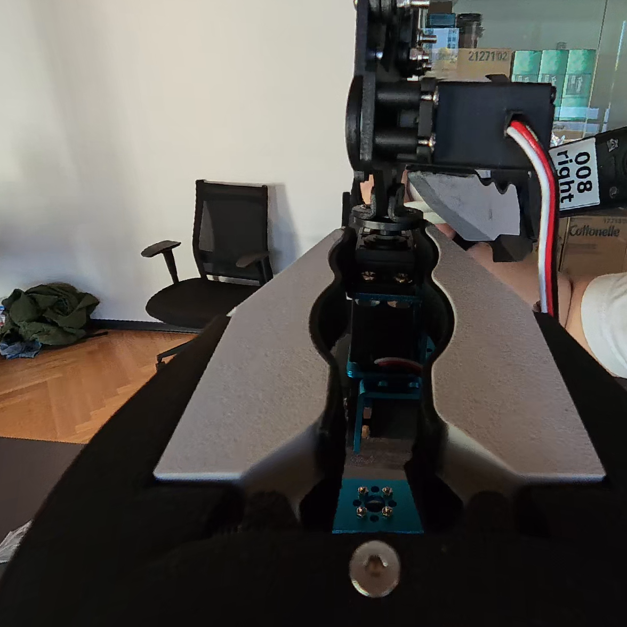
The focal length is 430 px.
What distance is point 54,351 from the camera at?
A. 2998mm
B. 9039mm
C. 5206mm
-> A.
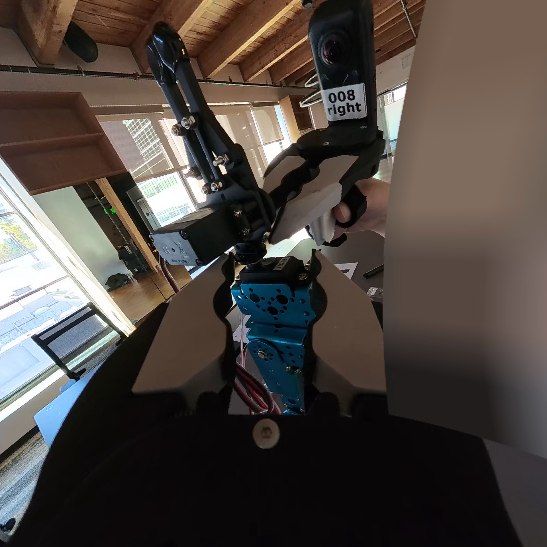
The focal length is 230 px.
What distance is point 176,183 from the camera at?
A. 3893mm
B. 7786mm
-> A.
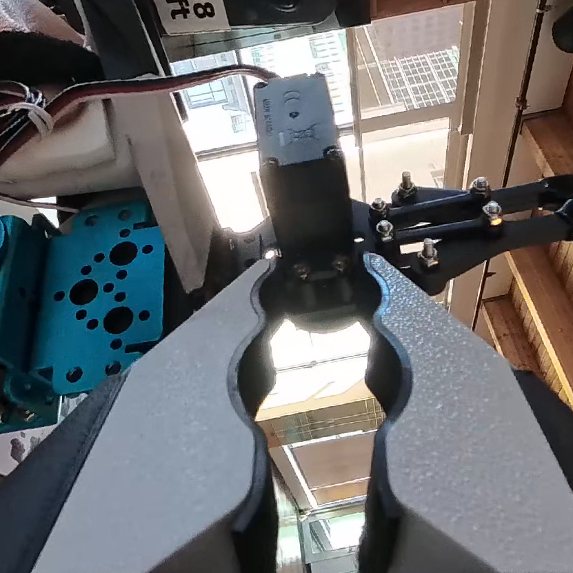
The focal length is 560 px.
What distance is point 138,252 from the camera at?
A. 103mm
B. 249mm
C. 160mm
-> C.
